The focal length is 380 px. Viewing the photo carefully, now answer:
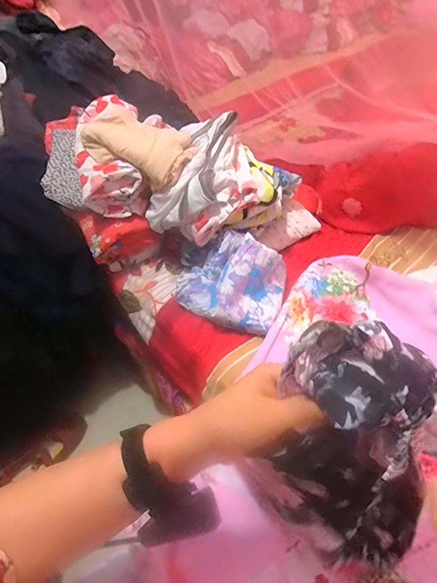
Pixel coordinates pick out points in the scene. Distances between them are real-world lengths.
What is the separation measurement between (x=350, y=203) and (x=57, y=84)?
69.9 centimetres

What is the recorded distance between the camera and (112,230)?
0.688 metres

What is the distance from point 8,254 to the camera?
2.353 feet

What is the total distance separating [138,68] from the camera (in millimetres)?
1133

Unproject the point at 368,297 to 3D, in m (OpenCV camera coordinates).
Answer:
(0.262, 0.010, 0.665)

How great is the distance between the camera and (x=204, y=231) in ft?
2.122

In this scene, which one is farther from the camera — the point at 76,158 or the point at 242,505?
the point at 76,158

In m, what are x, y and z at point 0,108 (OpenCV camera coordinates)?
(-0.425, -0.356, 0.723)

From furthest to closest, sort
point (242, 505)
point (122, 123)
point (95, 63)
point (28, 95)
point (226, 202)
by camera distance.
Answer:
point (95, 63) → point (28, 95) → point (122, 123) → point (226, 202) → point (242, 505)

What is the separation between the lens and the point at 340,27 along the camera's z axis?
1.602 m

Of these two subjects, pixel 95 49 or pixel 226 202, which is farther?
pixel 95 49

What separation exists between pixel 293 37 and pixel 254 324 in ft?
4.458

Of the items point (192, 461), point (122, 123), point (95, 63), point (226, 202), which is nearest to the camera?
point (192, 461)

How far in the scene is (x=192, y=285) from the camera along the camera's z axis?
661 mm

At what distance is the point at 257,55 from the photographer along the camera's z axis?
147.3 centimetres

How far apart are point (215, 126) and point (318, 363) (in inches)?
21.01

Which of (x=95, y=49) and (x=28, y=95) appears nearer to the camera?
(x=28, y=95)

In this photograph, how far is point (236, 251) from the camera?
0.652m

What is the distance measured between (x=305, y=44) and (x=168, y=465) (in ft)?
5.448

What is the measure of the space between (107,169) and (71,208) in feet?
0.355

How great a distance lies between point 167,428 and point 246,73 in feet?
4.860

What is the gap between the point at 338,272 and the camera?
70.4cm

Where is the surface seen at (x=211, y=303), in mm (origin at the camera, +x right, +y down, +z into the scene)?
(-12, 20, 640)
